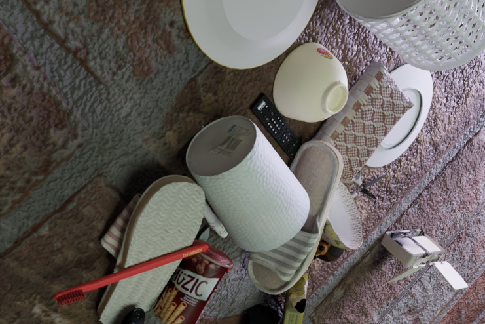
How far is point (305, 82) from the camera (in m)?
0.85
